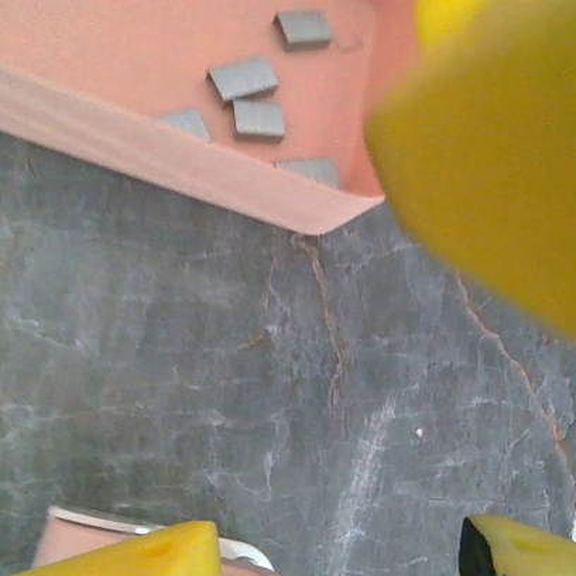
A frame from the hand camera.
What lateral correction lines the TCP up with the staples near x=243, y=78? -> It's 0.035 m to the left.
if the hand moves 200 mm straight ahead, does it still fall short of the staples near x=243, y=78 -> Nope.
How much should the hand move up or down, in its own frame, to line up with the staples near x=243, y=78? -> Go 0.070 m up.
